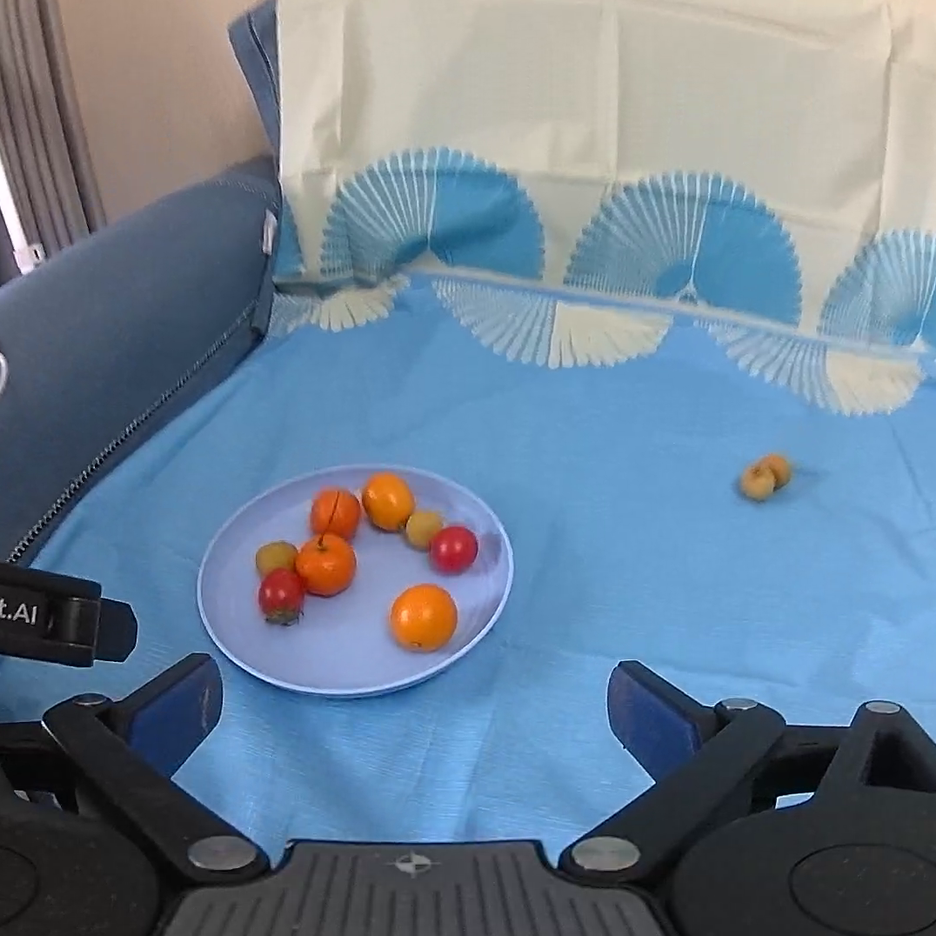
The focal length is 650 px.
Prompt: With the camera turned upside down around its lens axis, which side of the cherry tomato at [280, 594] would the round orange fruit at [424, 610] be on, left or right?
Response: left

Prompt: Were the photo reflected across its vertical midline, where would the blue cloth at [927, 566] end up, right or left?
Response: left

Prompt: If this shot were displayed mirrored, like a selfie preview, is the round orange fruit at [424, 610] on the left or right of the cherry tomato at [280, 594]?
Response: left

